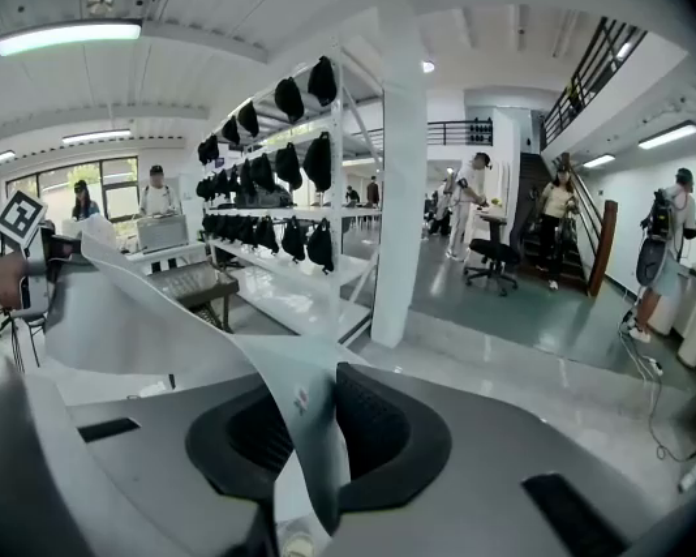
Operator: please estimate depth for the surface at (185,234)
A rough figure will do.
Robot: 1.34 m
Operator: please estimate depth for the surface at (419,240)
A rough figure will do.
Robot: 1.33 m
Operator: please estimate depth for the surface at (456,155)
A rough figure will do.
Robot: 5.18 m
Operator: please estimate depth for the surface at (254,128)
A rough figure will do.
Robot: 1.04 m
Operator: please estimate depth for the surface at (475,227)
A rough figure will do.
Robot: 2.46 m
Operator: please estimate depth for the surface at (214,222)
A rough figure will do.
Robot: 1.69 m
